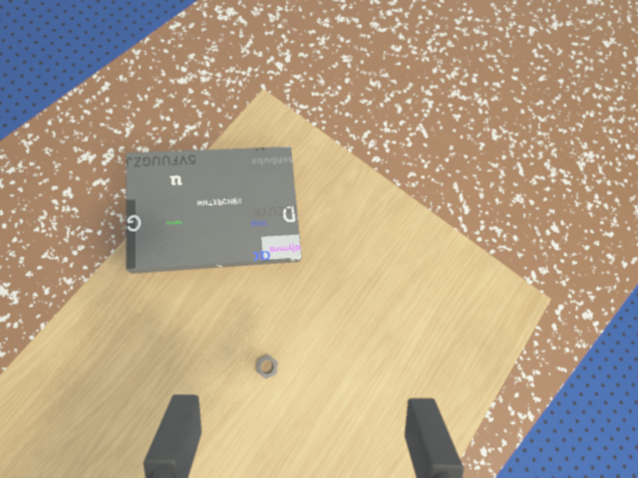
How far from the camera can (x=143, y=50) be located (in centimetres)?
47.8

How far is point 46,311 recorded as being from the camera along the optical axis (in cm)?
39.7

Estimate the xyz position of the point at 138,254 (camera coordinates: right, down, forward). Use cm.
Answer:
(-17.1, 1.5, 40.1)

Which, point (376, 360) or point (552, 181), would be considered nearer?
point (376, 360)

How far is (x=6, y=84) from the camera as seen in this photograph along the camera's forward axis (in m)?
1.35

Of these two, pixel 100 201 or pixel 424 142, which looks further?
pixel 424 142

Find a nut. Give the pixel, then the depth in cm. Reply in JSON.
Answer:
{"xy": [269, 373], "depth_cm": 40.5}

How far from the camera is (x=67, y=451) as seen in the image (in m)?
0.37

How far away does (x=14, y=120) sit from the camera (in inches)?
52.12

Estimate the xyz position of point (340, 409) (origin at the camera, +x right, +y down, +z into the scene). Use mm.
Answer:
(20, 163, 417)

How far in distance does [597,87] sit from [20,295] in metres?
0.69

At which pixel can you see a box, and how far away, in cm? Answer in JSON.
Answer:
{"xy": [210, 209], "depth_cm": 42.2}

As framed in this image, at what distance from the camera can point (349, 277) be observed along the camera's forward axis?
1.477 ft

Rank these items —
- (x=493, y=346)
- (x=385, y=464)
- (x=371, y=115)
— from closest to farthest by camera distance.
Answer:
(x=385, y=464) < (x=493, y=346) < (x=371, y=115)

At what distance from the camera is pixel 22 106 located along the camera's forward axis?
1339 millimetres

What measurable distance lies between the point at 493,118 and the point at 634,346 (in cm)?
132.3

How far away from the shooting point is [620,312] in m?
1.48

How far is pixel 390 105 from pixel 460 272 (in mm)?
205

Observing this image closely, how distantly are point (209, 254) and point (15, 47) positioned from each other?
4.837 ft
